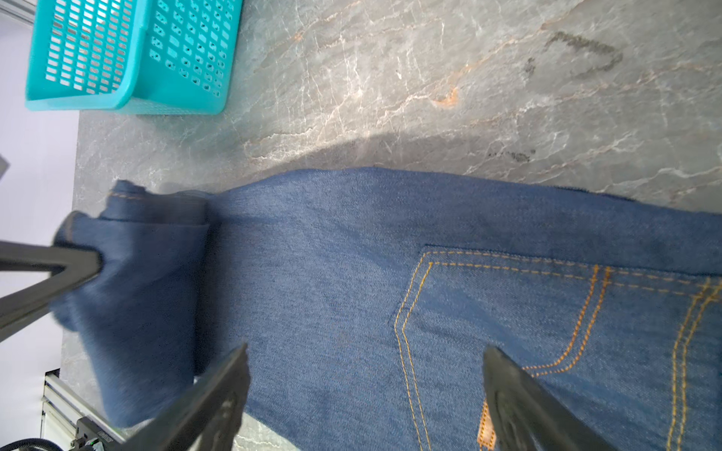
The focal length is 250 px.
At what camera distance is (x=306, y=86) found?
9.93 inches

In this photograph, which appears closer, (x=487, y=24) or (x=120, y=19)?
(x=487, y=24)

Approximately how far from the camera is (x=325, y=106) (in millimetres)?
240

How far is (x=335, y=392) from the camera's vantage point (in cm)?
21.3

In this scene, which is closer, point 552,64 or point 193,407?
point 193,407

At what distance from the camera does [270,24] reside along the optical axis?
0.28 meters

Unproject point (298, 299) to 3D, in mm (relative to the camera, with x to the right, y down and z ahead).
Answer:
(-58, 68, 229)

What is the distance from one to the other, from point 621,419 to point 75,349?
0.79 m

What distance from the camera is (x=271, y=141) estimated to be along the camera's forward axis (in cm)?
27.0

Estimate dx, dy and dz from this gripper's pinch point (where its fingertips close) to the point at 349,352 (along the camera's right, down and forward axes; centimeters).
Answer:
(-1.0, 5.3, 11.5)

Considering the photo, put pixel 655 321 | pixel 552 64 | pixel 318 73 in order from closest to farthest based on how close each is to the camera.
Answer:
pixel 655 321 < pixel 552 64 < pixel 318 73

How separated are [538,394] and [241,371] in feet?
0.30

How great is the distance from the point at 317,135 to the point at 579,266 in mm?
215

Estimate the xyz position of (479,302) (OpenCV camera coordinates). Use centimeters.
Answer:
(7.2, 4.8, 15.6)

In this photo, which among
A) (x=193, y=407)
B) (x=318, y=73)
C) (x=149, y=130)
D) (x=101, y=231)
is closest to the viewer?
(x=193, y=407)

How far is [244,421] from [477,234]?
295 mm

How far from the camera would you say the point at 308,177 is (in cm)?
20.5

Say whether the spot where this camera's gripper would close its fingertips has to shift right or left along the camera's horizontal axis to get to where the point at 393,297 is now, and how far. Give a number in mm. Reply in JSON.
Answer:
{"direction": "right", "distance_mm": 24}

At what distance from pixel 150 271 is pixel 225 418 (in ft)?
0.64

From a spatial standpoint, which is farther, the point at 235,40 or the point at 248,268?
the point at 235,40

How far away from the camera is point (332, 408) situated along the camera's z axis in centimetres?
21.4

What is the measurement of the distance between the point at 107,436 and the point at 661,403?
67.0cm

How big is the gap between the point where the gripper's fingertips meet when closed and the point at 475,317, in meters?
0.10

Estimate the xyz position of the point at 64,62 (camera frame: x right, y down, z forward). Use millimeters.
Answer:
(-440, -216, 371)

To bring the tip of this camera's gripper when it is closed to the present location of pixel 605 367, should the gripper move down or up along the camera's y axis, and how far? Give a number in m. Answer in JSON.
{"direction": "down", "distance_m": 0.021}

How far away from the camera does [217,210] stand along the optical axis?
27.5 centimetres

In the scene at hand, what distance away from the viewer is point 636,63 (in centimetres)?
14.3
